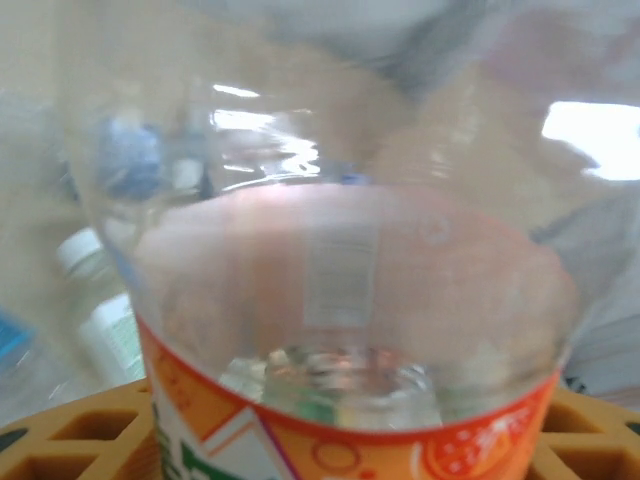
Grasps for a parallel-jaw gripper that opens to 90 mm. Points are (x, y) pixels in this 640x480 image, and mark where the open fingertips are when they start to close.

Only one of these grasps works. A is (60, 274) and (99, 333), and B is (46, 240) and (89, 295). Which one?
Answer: B

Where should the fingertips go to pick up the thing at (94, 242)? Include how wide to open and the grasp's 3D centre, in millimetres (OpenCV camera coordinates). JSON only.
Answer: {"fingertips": [[60, 238], [92, 289]], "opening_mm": 43, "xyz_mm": [-165, 18, 265]}

